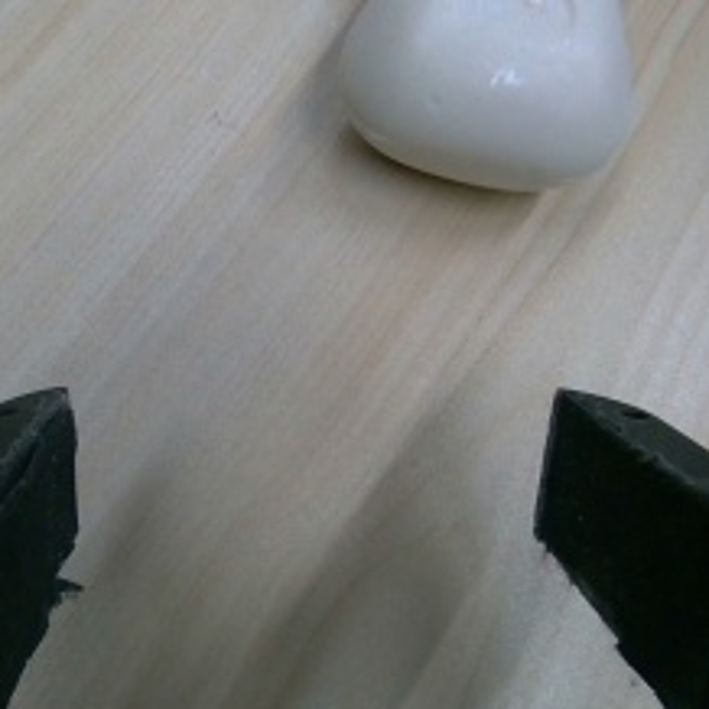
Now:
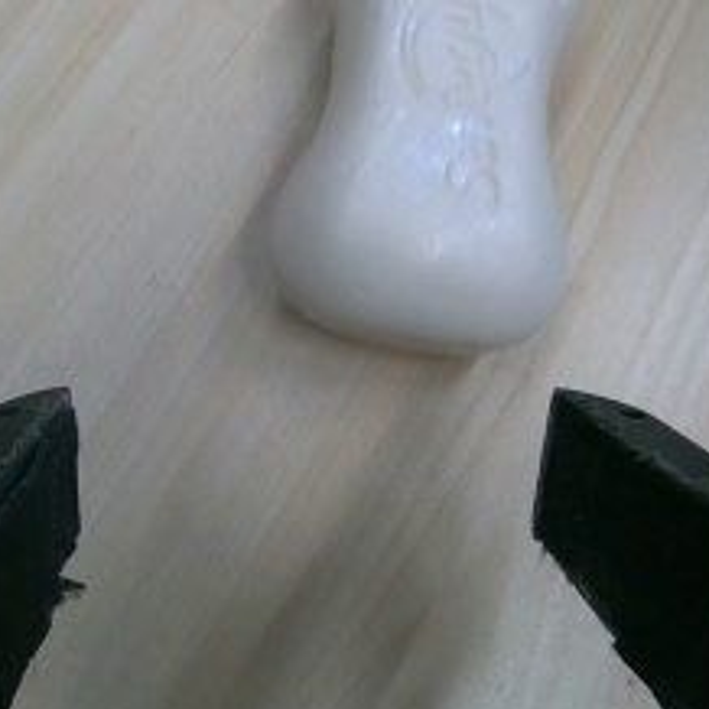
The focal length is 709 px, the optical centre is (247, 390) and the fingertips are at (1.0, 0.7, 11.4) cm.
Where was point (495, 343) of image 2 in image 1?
[562, 172]
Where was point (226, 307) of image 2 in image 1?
[285, 148]
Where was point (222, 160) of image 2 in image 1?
[291, 13]
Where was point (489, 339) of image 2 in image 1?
[556, 167]
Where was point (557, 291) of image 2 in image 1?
[626, 128]
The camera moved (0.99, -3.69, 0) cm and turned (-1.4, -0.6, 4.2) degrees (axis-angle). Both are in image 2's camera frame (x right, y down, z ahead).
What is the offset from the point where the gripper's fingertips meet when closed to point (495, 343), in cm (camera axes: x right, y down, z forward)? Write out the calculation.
Match in image 1: (562, 172)
Lens distortion: small
Without the rotation = (562, 172) rotated by (1.4, 0.6, -4.2) degrees = (556, 129)
Disparity in y = 129 - 343 = -214 px
Pixels from centre = 129 - 390 = -261 px
Depth = (focal length * move down - pixels from centre * move ahead) / disparity = (709 * (-3.69) - (-261) * 0) / (-214) = (-2616.21 - 0) / (-214) = -2616.21 / (-214) = 12.2 cm
Right of the camera = (x - centre x) * depth / focal length = (495 - 247) * 12.2 / 709 = 4.3 cm
Down from the camera = (y - centre y) * depth / focal length = (343 - 390) * 12.2 / 709 = -0.8 cm
Offset = (right, down, depth) - fingertips = (4.3, -0.8, 12.2) - (1.0, 0.7, 11.4) = (3.3, -1.5, 0.8) cm
Between the fingers? maybe
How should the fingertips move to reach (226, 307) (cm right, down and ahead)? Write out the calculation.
Match in image 1: (285, 148)
Lens distortion: small
Without the rotation = (285, 148) rotated by (1.4, 0.6, -4.2) degrees = (274, 126)
Disparity in y = 126 - 307 = -181 px
Pixels from centre = 126 - 390 = -264 px
Depth = (focal length * move down - pixels from centre * move ahead) / disparity = (709 * (-3.69) - (-264) * 0) / (-181) = (-2616.21 - 0) / (-181) = -2616.21 / (-181) = 14.5 cm
Right of the camera = (x - centre x) * depth / focal length = (226 - 247) * 14.5 / 709 = -0.4 cm
Down from the camera = (y - centre y) * depth / focal length = (307 - 390) * 14.5 / 709 = -1.7 cm
Offset = (right, down, depth) - fingertips = (-0.4, -1.7, 14.5) - (1.0, 0.7, 11.4) = (-1.4, -2.4, 3.1) cm
Between the fingers? no
